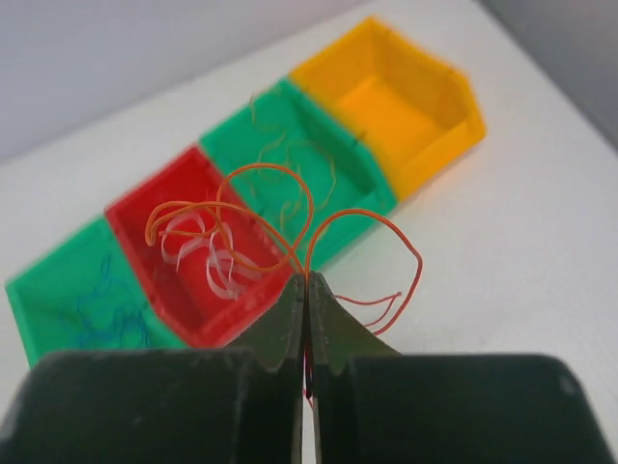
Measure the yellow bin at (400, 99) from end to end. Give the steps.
Physical span ≈ 18.1 cm
Edge pixels: (342, 37), (451, 160)
Span in pixels = √((451 - 342)² + (160 - 37)²) = 164 px
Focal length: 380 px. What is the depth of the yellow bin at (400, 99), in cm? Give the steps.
Distance = focal length · physical span / span in pixels = 380 · 18.1 / 164 = 41.9 cm
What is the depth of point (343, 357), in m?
0.072
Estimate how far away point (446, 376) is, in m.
0.032
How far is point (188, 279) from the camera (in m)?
0.413
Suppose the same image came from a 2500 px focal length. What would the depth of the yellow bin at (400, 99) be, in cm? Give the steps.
Distance = focal length · physical span / span in pixels = 2500 · 18.1 / 164 = 275.9 cm
